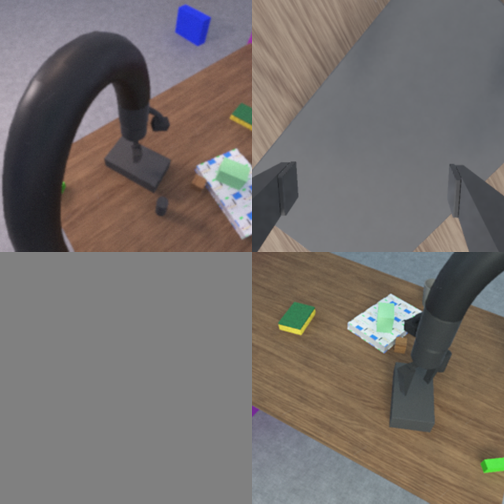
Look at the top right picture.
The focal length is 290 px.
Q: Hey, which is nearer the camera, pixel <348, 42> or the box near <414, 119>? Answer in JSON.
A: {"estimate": "box near <414, 119>"}
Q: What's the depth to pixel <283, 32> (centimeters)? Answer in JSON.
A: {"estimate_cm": 18.3}
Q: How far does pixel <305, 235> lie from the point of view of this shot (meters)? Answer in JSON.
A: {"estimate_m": 0.167}
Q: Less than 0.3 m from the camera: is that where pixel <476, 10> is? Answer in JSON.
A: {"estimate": true}
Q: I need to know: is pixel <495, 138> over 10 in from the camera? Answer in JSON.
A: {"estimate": false}
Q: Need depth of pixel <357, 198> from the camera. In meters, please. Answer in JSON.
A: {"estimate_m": 0.158}
